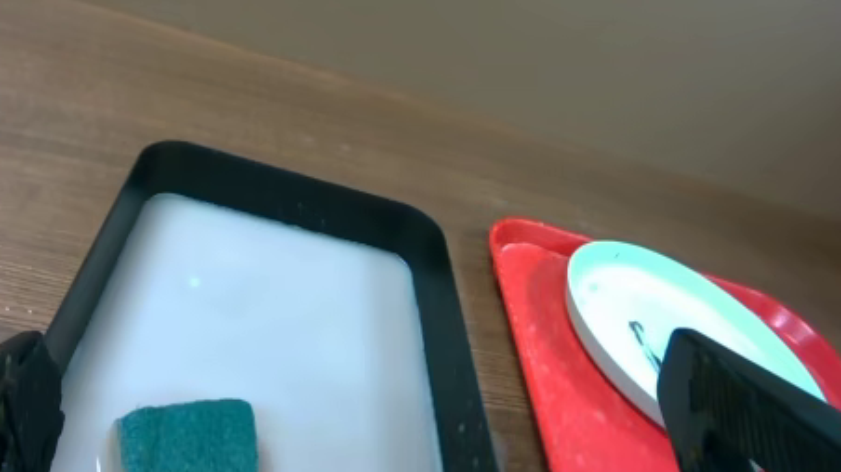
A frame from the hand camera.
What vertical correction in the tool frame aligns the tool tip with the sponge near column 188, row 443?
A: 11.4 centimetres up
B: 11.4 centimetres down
B

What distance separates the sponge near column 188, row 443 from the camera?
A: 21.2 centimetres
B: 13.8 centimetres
A

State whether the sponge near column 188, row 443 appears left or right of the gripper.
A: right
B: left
B

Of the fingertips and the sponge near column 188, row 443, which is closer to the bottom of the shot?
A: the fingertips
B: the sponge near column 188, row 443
B

